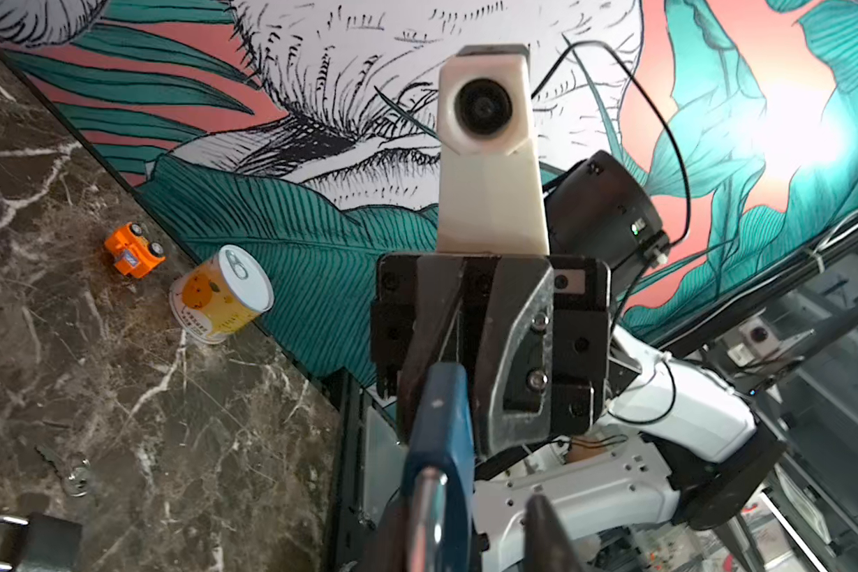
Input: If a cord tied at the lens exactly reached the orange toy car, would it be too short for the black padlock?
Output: no
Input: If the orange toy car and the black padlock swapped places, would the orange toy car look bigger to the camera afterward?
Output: yes
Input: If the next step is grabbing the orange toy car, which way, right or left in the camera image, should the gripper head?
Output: left
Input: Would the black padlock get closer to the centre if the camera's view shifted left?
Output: yes
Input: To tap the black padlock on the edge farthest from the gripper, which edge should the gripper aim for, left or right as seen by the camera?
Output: left
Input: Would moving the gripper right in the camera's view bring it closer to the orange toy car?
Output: no
